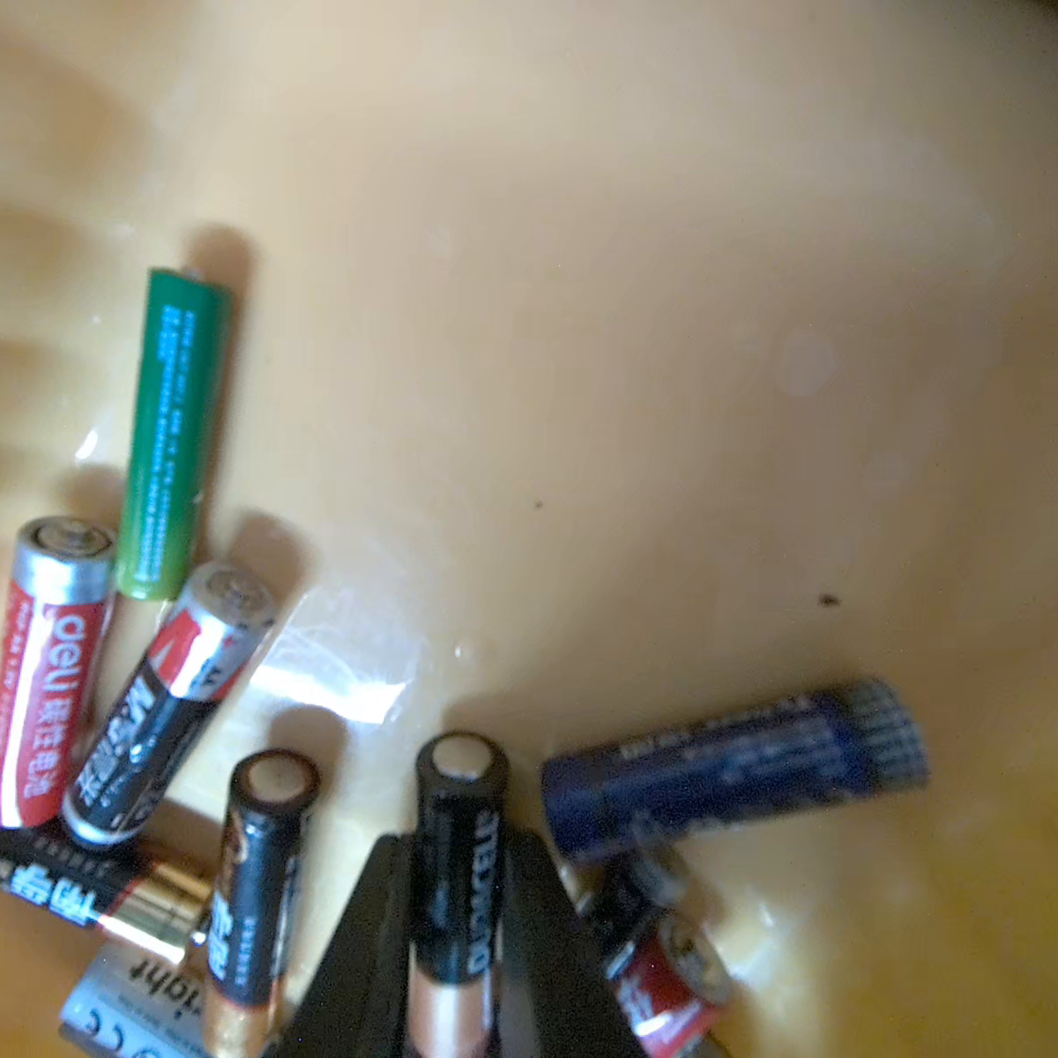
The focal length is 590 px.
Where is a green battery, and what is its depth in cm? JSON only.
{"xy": [174, 430], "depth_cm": 7.8}
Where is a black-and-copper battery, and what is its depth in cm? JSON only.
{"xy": [454, 880], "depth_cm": 8.2}
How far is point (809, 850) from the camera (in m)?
0.089
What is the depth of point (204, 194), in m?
0.078
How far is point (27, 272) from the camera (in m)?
0.076
